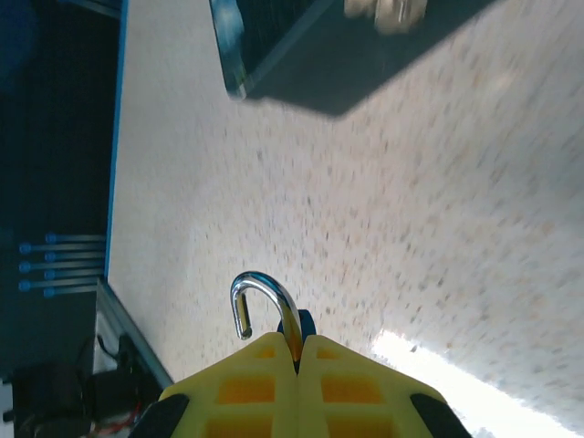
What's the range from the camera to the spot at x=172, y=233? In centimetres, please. Its depth is about 43.2 cm.
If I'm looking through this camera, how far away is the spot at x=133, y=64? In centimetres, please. 57.1 cm from the camera.
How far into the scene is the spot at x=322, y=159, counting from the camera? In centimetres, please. That's 23.7 cm.
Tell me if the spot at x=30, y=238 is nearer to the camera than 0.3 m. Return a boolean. False
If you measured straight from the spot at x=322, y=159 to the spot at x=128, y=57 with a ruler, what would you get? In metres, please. About 0.521 m apart.
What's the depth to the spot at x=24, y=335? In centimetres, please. It's about 68.1 cm away.
